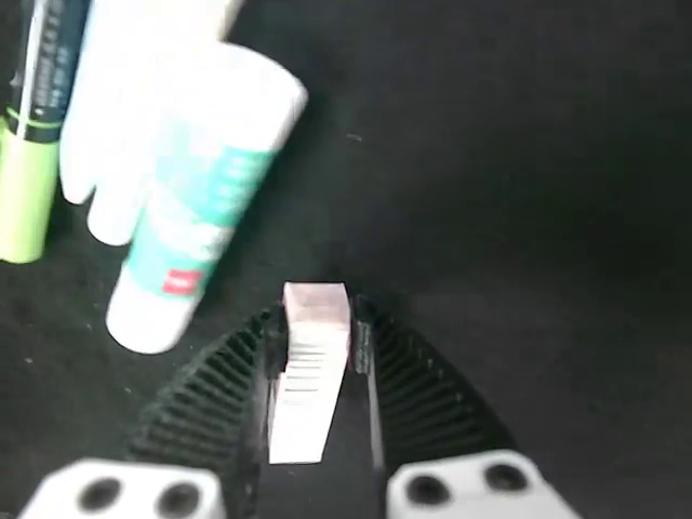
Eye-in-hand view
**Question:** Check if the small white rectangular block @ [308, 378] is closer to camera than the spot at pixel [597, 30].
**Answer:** Nope

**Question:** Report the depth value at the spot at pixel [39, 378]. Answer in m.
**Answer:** Close to 0.179 m.

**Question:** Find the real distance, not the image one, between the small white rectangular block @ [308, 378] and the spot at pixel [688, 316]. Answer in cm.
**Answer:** 10.4 cm or so.

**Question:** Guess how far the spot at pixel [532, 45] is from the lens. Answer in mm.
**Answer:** Close to 99 mm.

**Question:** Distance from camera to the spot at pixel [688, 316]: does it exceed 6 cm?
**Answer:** Yep

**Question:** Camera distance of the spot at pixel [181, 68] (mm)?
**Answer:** Maybe 104 mm.

